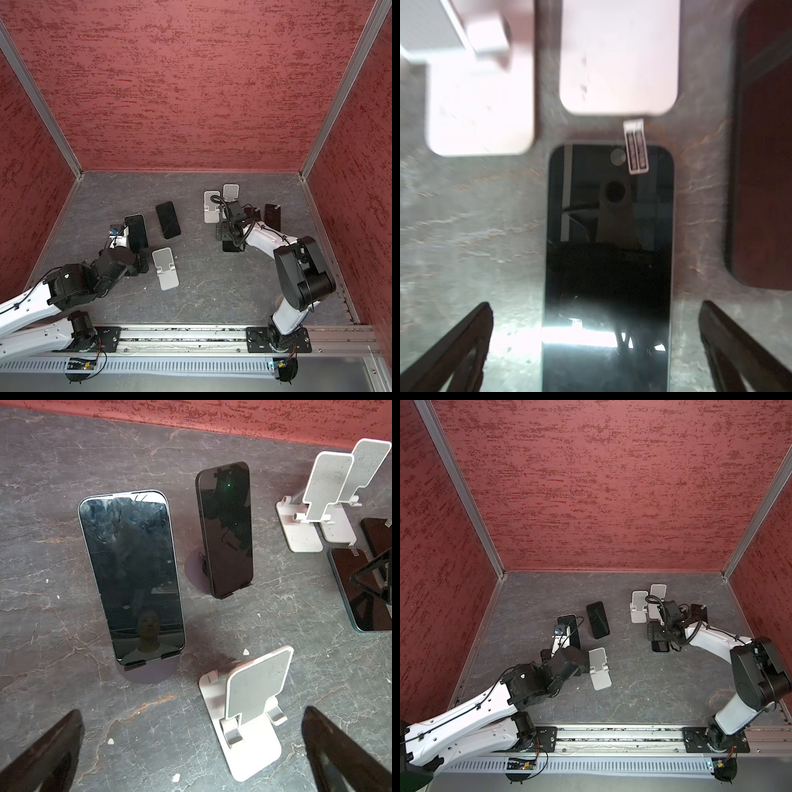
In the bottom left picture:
Input: Is the white stand @ <255, 688> less than 7 inches away from the gripper tips or not?
Output: Yes.
